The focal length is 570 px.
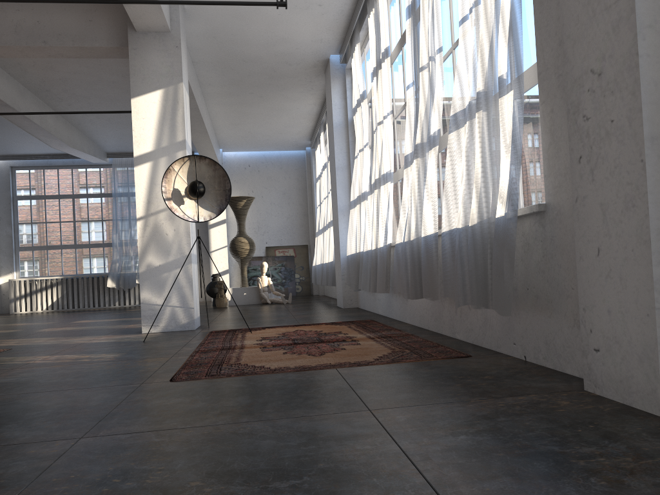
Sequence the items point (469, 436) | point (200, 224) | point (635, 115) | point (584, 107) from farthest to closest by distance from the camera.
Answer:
point (200, 224), point (584, 107), point (635, 115), point (469, 436)

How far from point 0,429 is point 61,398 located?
586mm

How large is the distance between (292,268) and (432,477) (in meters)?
14.1

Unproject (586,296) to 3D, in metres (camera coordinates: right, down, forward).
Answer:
(0.98, 0.15, 2.40)

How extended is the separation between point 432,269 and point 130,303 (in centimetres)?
1215

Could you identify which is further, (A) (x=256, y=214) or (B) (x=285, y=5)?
(A) (x=256, y=214)

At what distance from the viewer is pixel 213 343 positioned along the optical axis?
504 cm

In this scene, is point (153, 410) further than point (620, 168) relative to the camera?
Yes

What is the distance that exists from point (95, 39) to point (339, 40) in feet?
11.0

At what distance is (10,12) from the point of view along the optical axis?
21.4 feet

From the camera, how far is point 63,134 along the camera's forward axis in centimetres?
1141

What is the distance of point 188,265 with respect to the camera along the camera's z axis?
659 cm

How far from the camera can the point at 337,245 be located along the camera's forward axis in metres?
9.27

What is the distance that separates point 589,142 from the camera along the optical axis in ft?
7.63

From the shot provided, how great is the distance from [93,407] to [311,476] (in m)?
1.53

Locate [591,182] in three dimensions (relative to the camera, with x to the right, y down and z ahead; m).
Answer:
(0.97, -0.32, 2.33)

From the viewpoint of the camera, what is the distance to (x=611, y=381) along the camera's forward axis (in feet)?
7.41

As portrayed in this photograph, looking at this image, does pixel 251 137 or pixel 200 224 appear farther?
pixel 200 224

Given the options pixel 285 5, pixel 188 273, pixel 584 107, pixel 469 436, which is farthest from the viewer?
pixel 188 273

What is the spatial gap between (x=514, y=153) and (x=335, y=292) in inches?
384

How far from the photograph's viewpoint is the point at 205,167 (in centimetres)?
623

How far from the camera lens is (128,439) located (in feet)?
6.83

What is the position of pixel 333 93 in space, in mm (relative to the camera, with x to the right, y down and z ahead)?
(-332, -2644, 9046)
